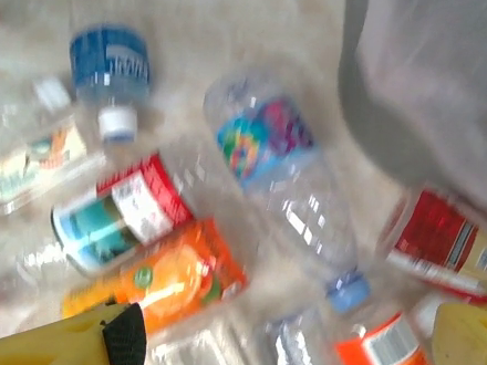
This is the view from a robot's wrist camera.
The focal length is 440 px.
Compute the lateral displacement of the bottle at pixel x=110, y=48 from the center of the fingertips. Answer in m. Answer: left: 0.141 m
Give me the depth of the bottle at pixel x=110, y=48. Answer in m. Answer: 0.348 m
how far in front of the tool tip is the orange label at pixel x=190, y=271, along the approach
Answer in m. Answer: 0.171 m
how much to nudge the hand left or right for the orange label at pixel x=190, y=271
Answer in m. Answer: left: 0.066 m
